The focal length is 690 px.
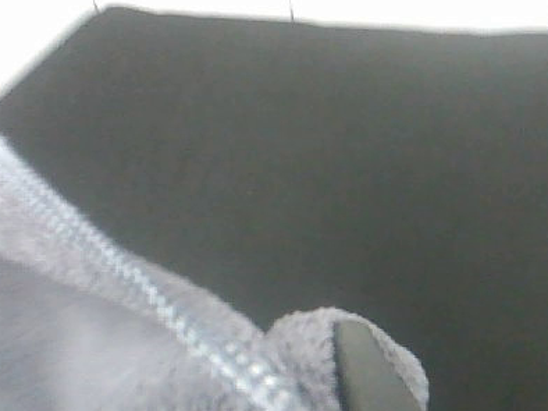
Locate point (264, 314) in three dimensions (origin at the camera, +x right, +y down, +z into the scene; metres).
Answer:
(-0.008, 0.103, 0.664)

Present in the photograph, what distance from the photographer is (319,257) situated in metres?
0.699

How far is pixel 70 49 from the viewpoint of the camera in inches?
42.72

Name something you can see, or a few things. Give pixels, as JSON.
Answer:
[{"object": "towel", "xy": [59, 328]}]

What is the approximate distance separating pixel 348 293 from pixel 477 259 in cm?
12.8

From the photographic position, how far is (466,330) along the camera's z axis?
60.5 centimetres

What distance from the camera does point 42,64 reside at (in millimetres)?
1073

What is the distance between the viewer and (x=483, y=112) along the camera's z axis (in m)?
0.796

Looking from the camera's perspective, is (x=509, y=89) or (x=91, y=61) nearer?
(x=509, y=89)

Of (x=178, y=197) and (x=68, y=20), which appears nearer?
(x=178, y=197)

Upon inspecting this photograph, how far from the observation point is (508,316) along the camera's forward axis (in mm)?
606

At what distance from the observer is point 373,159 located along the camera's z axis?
77.9cm

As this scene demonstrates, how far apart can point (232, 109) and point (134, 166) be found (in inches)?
5.68

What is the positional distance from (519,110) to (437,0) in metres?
0.213

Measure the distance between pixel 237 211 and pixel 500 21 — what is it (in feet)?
1.434

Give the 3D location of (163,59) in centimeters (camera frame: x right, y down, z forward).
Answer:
(-15.9, -21.1, 101.7)

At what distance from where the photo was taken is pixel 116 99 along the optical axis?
967mm

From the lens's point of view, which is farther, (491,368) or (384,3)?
(384,3)
